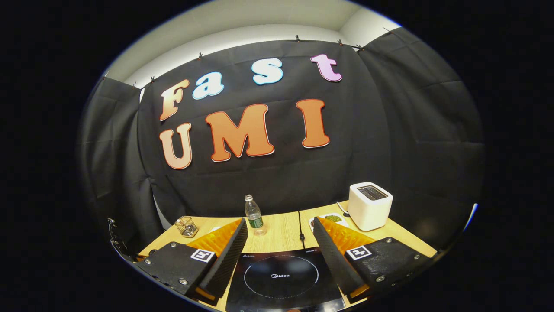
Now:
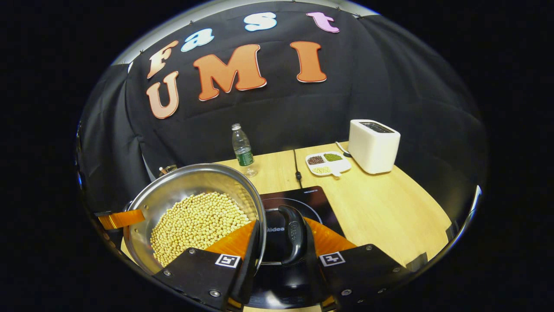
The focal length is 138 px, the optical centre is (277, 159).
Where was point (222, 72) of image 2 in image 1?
[233, 134]
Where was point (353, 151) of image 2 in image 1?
[351, 212]
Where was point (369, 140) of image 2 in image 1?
[364, 207]
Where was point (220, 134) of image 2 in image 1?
[231, 193]
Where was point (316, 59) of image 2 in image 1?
[320, 120]
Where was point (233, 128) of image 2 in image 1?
[246, 199]
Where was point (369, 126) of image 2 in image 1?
[366, 192]
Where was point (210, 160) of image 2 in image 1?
[221, 214]
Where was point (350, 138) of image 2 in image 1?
[349, 199]
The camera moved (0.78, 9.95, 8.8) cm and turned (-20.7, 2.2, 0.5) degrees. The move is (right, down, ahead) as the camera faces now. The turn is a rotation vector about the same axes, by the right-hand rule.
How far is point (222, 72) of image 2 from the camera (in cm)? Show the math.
Match in image 1: (233, 134)
Lens distortion: too large to triangulate
Estimated depth ≈ 50.3 cm
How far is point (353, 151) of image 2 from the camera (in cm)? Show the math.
Match in image 1: (351, 212)
Lens distortion: too large to triangulate
Estimated depth ≈ 47.9 cm
